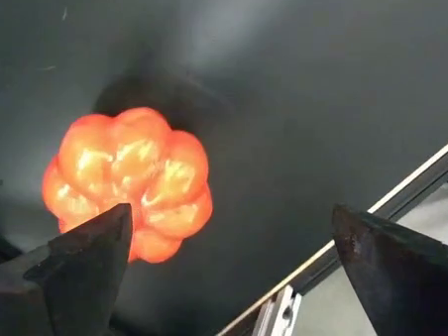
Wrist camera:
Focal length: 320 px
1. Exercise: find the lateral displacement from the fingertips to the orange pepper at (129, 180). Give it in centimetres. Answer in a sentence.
The side offset from the fingertips to the orange pepper at (129, 180) works out to 4.1 cm left.
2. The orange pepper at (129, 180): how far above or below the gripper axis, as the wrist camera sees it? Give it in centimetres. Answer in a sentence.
In the wrist camera image, the vertical offset of the orange pepper at (129, 180) from the gripper's pointing line is 0.3 cm up.
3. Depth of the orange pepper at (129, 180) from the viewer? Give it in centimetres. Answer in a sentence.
The orange pepper at (129, 180) has a depth from the camera of 13.2 cm.
